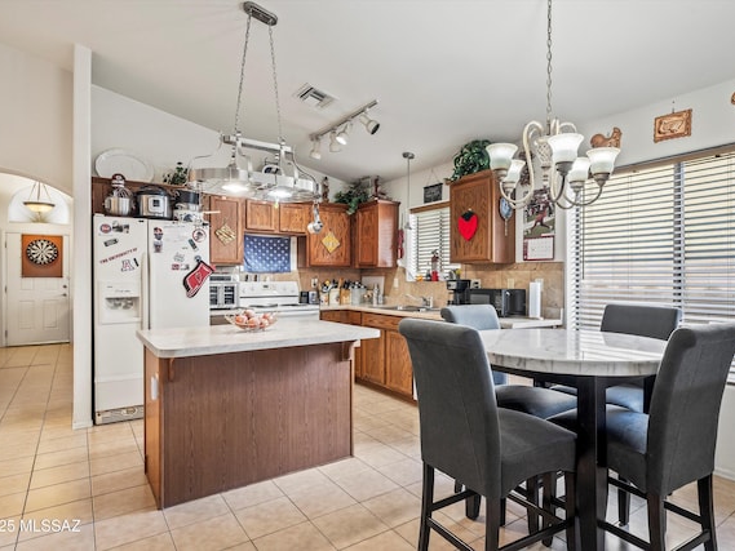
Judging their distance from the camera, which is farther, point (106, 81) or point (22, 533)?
point (106, 81)

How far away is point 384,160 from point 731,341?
157 inches

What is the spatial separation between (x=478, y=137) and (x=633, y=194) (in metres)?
1.41

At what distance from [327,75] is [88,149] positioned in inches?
85.1

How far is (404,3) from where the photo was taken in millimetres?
2555

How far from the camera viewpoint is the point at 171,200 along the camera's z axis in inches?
175

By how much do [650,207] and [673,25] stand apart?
4.16ft

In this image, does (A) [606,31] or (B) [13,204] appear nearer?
(A) [606,31]

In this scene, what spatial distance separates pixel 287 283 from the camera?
552 centimetres

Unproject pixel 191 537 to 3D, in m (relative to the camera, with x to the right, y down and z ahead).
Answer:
(-0.84, 1.26, 2.15)

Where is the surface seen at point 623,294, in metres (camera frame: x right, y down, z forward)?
(1.94, 0.15, 3.30)

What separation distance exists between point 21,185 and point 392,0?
8082mm

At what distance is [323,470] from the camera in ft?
9.43

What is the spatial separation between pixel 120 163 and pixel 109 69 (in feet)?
2.88

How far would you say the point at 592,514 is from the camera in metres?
1.73

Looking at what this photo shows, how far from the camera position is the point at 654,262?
3.12 m

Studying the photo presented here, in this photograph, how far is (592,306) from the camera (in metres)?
3.49

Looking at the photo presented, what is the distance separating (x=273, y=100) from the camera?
4.14 metres

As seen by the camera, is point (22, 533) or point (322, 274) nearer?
point (22, 533)

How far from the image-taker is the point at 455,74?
3.16m

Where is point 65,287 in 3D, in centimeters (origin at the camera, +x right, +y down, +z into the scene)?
(-545, 21, 817)

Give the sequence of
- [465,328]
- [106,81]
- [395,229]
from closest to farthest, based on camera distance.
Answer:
[465,328], [106,81], [395,229]

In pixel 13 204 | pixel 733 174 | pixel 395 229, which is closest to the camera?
pixel 733 174
